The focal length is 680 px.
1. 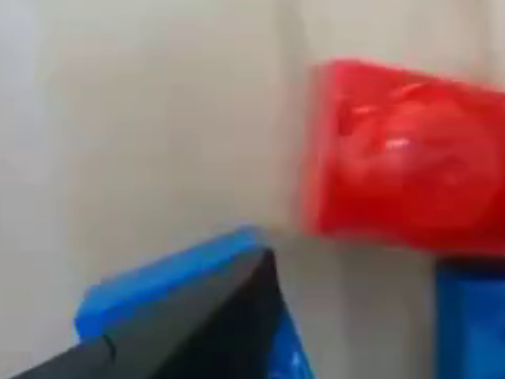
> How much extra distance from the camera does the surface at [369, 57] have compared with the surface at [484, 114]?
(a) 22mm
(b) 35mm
(a) 22mm
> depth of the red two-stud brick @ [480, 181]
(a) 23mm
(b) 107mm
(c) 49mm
(b) 107mm
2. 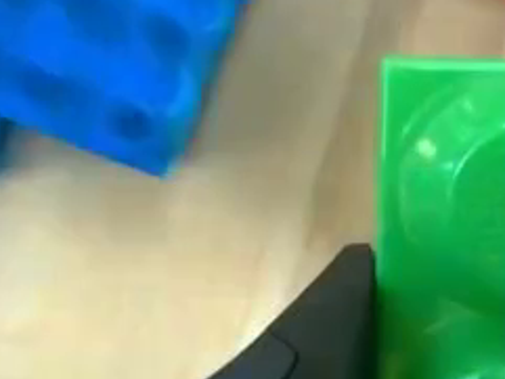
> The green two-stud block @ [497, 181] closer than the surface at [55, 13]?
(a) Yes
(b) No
(a) Yes
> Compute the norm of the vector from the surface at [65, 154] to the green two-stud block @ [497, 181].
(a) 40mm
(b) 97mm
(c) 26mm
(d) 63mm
(b) 97mm
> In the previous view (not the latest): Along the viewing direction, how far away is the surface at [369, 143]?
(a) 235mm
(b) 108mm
(b) 108mm
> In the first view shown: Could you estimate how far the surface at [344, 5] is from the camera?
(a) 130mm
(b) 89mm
(a) 130mm
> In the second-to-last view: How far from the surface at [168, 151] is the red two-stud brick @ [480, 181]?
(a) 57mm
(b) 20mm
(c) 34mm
(a) 57mm
